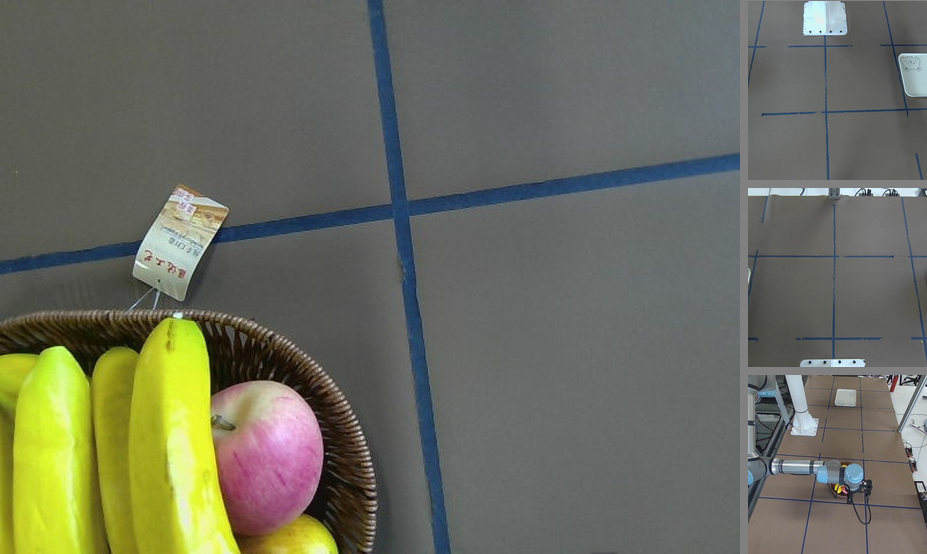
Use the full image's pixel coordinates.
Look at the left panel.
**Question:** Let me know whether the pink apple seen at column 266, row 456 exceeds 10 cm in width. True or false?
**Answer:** False.

